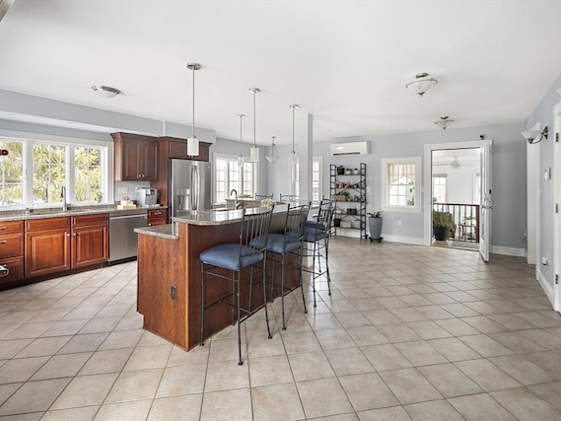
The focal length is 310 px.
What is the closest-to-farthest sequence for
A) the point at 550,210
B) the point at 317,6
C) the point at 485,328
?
the point at 317,6
the point at 485,328
the point at 550,210

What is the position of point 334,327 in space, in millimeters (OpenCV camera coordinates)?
(501, 1080, 2886)

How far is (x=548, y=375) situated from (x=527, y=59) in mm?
2752

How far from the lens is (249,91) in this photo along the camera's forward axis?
13.0 ft

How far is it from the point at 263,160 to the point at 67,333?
6.76 m

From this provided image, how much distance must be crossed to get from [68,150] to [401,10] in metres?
5.18

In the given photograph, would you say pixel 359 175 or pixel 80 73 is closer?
pixel 80 73

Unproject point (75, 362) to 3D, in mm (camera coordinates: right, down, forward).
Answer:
(-1509, 1118, 2319)

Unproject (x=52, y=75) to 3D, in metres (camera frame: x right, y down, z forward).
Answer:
(-2.47, -1.47, 3.42)

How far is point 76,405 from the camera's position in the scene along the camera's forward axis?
1856 millimetres

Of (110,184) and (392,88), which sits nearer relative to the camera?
(392,88)

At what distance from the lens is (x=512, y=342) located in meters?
2.60

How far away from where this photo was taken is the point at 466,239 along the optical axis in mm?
7975

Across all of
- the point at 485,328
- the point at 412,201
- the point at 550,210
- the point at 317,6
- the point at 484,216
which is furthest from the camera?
the point at 412,201

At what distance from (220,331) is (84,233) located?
302cm

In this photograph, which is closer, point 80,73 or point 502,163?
point 80,73

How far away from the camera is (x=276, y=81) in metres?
3.60

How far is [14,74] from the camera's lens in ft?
11.1

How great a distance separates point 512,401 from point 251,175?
730 centimetres

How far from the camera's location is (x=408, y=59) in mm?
2984

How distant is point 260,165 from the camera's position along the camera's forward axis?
8.82m

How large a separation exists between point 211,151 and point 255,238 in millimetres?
5052

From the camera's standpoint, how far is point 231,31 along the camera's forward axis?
2.45 meters
